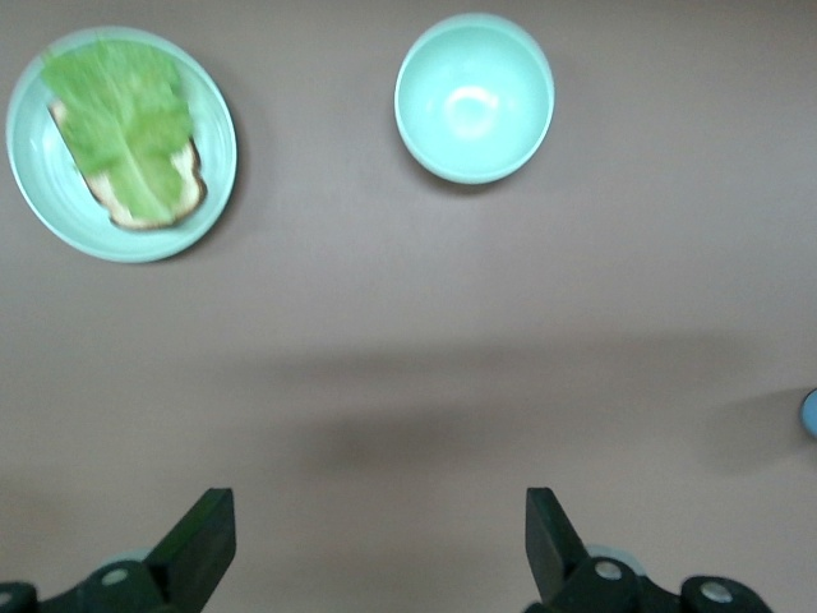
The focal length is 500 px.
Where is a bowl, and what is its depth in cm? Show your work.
Pixel: (475, 95)
Edges: (395, 98), (554, 98)
Size in pixels = 554 - 395 = 159 px
True size ~ 13.6 cm
Distance from the camera = focal length * true size / size in pixels = 500 * 13.6 / 159 = 42.8 cm
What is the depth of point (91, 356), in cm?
48.4
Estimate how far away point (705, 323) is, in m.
0.500
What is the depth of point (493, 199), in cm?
47.9
